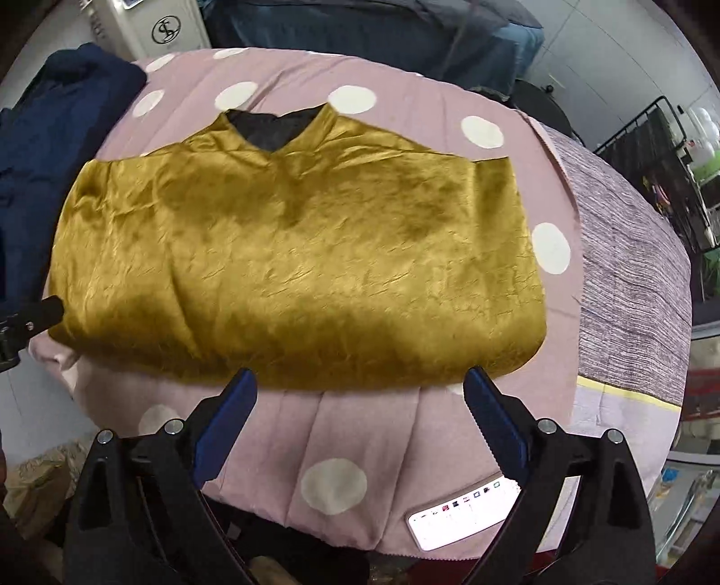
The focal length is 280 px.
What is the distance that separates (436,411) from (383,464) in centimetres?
7.5

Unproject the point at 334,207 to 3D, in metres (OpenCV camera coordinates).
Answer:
(-0.020, -0.069, 0.210)

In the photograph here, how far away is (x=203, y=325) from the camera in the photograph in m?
0.18

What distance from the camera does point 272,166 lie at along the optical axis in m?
0.22

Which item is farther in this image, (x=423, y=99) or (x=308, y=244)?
(x=423, y=99)

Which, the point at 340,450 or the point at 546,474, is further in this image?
the point at 340,450

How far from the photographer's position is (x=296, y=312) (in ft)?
0.61

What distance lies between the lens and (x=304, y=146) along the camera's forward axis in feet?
0.81

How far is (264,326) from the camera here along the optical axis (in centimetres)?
18.5

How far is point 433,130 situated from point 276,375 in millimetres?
348

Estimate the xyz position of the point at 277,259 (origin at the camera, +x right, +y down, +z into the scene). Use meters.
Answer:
(-0.058, -0.025, 0.189)

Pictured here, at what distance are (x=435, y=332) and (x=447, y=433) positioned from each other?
12.8 cm

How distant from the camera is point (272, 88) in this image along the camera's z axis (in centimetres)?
31.7

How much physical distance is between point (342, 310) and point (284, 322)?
4.1 centimetres

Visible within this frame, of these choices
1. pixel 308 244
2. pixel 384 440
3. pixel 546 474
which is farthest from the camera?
pixel 384 440

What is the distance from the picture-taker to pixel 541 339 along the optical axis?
0.690 feet

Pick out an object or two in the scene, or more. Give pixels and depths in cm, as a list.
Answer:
- lit phone screen [464, 517]: 21.7 cm

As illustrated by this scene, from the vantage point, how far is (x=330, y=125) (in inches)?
10.28
